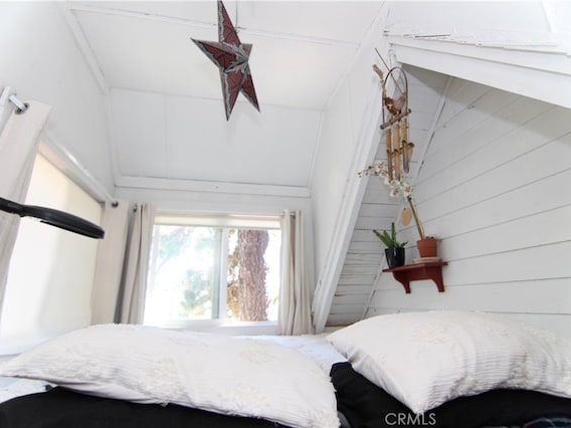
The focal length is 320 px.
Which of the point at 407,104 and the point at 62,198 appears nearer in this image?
the point at 407,104

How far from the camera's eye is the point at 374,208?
84.5 inches

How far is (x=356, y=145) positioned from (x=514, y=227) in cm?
95

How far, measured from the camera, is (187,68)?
2240 millimetres

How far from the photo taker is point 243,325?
264 centimetres

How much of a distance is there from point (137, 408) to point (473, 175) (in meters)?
1.67

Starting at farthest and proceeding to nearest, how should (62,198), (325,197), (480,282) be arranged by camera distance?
(325,197), (62,198), (480,282)

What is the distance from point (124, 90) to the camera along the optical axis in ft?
8.04

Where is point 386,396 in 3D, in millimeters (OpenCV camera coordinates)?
(231, 418, 730)

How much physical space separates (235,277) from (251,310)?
0.32 metres

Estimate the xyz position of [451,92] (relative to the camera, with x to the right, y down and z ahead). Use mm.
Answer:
(903, -658, 1735)

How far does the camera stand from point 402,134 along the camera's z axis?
1554 mm

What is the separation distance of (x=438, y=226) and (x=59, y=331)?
2.30 meters

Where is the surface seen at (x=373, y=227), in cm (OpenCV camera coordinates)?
(62, 10, 224)

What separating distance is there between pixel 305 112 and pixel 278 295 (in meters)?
1.58

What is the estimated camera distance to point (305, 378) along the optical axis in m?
0.70

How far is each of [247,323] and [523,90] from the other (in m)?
2.39

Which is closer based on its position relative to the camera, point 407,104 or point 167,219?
point 407,104

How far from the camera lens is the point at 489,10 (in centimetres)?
111

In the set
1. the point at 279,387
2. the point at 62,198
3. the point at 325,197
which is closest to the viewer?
the point at 279,387

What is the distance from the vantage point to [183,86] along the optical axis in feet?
7.92

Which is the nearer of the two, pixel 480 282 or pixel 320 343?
pixel 480 282

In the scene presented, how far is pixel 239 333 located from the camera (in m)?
2.61
